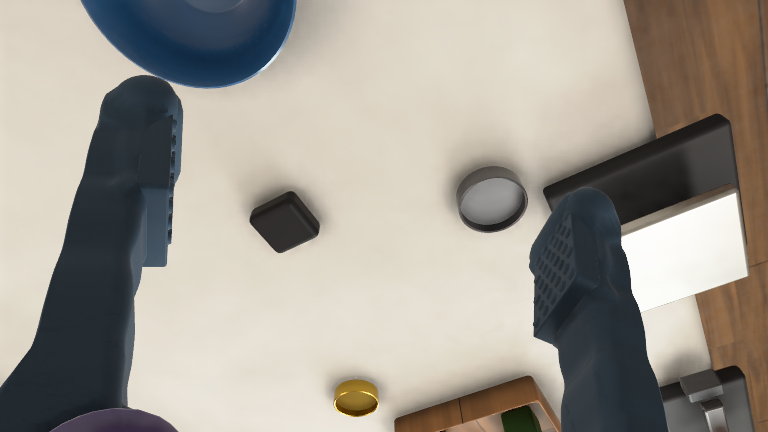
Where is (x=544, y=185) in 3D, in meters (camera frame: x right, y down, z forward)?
(0.134, -0.025, 0.406)

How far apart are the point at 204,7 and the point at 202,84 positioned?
0.181 ft

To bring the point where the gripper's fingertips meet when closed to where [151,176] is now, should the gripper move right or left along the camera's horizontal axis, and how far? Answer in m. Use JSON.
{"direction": "left", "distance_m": 0.041}

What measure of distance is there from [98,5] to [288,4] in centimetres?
10.7

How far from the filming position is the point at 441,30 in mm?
330

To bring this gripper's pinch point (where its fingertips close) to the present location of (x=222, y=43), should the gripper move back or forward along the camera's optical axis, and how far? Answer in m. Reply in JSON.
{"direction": "forward", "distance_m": 0.182}

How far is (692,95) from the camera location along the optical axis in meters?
1.193

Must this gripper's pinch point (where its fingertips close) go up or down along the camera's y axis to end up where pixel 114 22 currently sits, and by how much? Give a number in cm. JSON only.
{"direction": "up", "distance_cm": 10.2}

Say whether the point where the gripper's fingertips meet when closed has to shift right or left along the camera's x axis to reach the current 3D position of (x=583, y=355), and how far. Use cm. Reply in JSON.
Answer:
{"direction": "right", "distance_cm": 4.3}

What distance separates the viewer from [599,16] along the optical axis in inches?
12.87

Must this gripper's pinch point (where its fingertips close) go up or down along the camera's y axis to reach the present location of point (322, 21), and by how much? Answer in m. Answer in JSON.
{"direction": "up", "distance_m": 0.119}

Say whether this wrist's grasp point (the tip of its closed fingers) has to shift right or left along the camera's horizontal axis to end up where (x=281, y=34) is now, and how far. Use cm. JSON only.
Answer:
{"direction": "left", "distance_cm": 5.7}

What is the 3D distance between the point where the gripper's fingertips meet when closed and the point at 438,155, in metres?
0.259

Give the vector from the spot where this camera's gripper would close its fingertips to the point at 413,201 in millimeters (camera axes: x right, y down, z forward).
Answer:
(27, -2, 278)

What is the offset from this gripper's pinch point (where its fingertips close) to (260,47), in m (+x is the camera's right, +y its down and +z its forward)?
(-0.075, -0.095, 0.170)

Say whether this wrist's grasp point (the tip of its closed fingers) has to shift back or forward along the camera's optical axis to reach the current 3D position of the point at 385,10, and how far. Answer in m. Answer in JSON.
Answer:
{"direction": "forward", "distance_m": 0.187}

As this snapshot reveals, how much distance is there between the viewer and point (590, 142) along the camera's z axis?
0.383 meters

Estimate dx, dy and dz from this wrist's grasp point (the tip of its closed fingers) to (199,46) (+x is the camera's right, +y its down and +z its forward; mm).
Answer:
(-117, -99, 180)

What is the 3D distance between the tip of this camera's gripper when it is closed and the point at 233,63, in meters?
0.214

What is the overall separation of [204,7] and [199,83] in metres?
0.054
